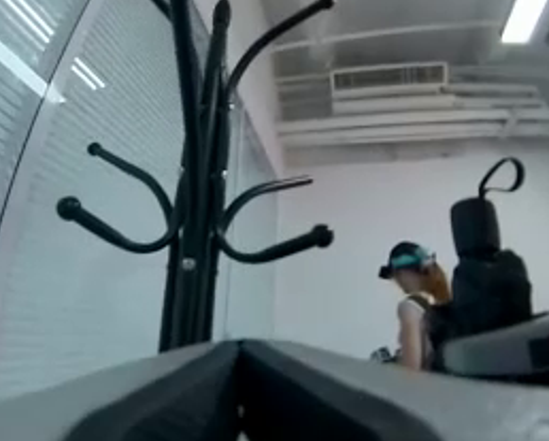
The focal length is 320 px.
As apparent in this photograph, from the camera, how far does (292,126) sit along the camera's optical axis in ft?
8.48

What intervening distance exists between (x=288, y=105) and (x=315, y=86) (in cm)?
31.7

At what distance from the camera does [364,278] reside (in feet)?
8.14

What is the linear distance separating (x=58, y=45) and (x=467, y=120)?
278.8 centimetres

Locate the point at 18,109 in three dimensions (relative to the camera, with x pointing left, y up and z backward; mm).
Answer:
(452, 192, -437)

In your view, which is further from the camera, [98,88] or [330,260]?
[330,260]

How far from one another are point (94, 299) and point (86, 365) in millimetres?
147

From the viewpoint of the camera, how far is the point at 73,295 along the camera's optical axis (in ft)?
1.88

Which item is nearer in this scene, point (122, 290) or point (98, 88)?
point (98, 88)

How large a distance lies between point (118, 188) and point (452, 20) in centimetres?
276.4

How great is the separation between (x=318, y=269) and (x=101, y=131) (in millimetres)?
2102

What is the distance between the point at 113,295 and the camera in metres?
0.70

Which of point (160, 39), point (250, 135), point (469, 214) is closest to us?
point (469, 214)

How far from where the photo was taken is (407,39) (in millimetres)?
2397

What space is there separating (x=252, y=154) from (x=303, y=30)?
1.29 meters

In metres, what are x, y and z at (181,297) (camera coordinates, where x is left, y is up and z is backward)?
(0.091, -0.078, -0.309)

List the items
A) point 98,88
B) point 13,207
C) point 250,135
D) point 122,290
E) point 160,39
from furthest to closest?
point 250,135 → point 160,39 → point 122,290 → point 98,88 → point 13,207

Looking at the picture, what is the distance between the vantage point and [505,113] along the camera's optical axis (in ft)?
7.42

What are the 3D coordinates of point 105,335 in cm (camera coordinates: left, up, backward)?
(38.0, -27.6, -66.2)

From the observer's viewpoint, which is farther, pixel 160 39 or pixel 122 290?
pixel 160 39

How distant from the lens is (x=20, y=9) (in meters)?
0.40

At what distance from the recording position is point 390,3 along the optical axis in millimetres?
2085

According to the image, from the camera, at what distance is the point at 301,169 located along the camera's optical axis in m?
2.89
